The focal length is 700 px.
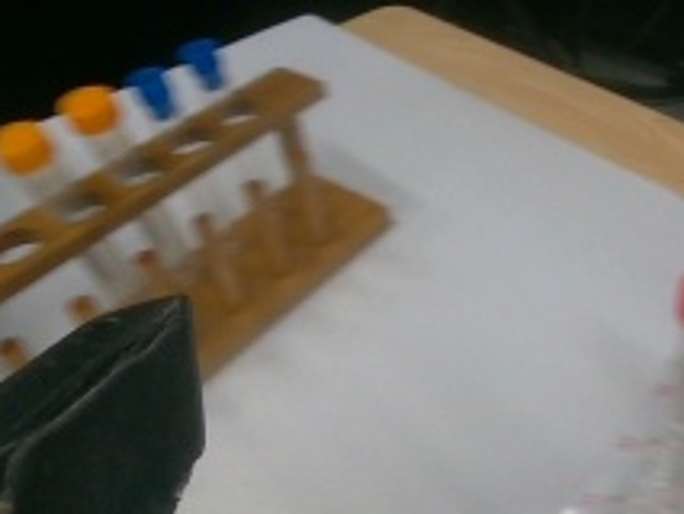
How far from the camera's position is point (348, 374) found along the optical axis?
0.337m

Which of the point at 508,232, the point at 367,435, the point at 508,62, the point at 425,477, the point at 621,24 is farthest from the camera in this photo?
the point at 621,24

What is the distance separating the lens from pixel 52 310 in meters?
0.407

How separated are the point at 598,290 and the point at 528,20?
1.354 m

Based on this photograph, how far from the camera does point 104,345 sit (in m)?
0.077

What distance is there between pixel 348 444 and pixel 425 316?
8.1cm

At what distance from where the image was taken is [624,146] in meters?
0.466

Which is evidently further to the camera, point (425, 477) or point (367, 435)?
point (367, 435)

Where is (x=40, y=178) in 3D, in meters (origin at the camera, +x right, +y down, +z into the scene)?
(-0.116, -0.030, 0.300)

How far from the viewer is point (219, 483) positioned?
0.306 metres

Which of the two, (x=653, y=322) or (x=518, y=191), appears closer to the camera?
(x=653, y=322)

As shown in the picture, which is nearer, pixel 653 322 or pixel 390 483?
pixel 390 483

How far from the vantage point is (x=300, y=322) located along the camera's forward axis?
1.208 feet

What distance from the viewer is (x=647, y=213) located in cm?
38.2

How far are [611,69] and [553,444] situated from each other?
4.874 ft

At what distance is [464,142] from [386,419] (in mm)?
222

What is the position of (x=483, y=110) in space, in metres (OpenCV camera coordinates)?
(0.101, -0.104, 0.491)

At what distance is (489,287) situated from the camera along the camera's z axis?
362mm

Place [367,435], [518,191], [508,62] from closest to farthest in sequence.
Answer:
[367,435] → [518,191] → [508,62]

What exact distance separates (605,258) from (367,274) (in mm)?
130

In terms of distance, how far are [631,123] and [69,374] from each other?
48.8cm

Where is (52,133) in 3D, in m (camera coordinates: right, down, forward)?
(-0.207, -0.090, 0.559)

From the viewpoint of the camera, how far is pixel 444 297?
362 mm
